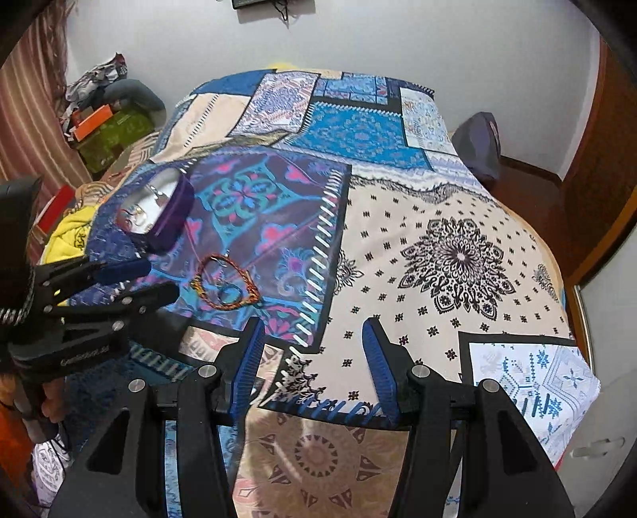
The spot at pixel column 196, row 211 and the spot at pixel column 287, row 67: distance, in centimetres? approximately 130.2 cm
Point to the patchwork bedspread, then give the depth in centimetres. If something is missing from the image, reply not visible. column 438, row 247, 17.5 cm
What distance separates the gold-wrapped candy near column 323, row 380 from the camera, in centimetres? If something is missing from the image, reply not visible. not visible
